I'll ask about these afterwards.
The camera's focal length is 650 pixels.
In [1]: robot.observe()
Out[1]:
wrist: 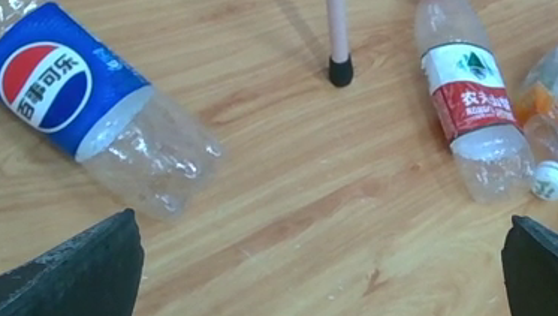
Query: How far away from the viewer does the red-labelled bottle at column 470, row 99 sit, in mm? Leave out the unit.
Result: 503
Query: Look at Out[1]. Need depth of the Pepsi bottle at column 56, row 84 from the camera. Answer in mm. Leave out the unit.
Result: 374
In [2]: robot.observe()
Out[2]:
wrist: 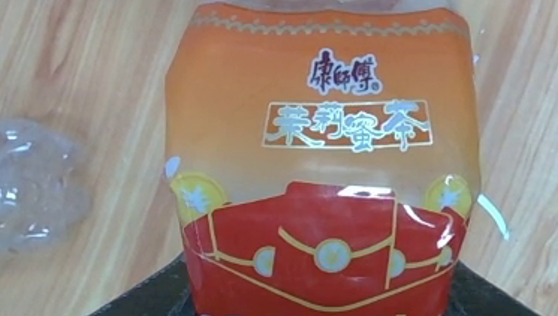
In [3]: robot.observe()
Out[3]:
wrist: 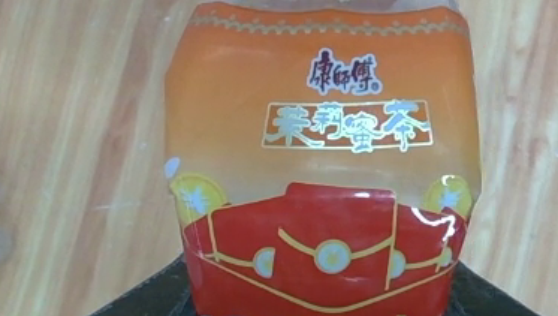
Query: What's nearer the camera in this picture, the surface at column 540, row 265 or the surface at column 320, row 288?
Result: surface at column 320, row 288
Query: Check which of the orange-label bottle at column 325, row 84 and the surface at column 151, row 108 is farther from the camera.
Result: surface at column 151, row 108
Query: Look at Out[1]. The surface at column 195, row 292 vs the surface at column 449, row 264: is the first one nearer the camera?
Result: Yes
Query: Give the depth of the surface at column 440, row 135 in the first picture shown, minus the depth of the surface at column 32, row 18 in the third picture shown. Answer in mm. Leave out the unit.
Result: 178
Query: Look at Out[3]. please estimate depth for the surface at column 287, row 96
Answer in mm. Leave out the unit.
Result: 92
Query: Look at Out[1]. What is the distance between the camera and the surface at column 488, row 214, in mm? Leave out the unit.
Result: 518
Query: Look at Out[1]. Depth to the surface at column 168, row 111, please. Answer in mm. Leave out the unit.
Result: 396
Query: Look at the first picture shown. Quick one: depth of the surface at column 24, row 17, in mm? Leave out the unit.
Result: 384
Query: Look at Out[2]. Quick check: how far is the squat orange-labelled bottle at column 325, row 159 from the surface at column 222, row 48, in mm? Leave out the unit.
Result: 23
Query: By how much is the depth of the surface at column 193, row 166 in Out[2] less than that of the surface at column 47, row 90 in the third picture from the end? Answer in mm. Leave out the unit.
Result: 281
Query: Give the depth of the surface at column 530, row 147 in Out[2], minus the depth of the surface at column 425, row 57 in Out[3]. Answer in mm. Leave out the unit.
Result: 201
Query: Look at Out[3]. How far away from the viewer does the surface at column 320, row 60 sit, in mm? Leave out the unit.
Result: 93
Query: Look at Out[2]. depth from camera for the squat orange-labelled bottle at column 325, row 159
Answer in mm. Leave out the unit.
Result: 89
